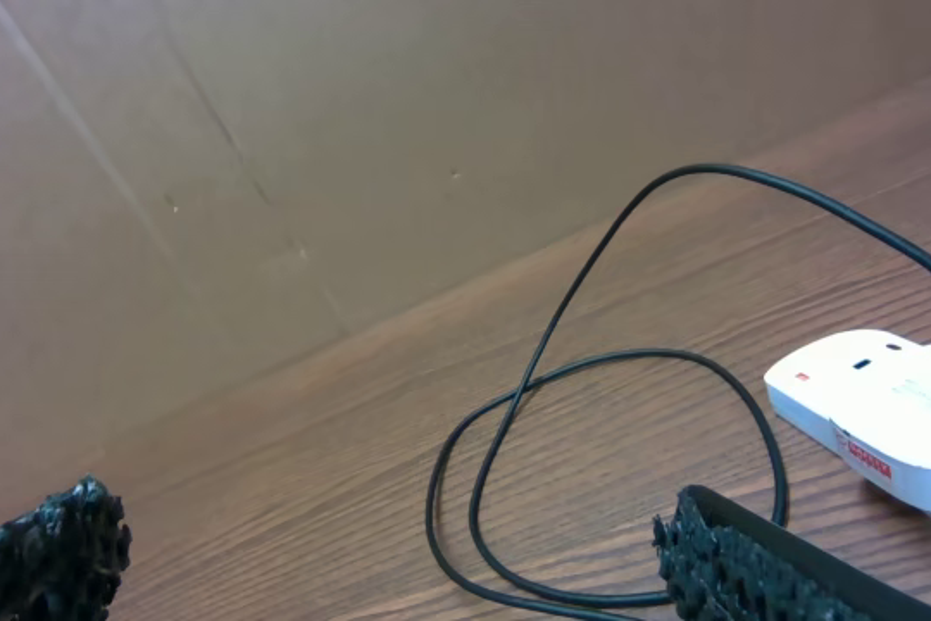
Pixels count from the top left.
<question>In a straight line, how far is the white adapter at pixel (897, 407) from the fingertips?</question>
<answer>My estimate: 22.5 cm.</answer>
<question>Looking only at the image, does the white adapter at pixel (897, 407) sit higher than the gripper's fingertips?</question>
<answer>Yes.</answer>
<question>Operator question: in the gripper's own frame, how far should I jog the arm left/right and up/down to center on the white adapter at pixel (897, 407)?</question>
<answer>Go 19.0 cm to the right and 5.3 cm down.</answer>
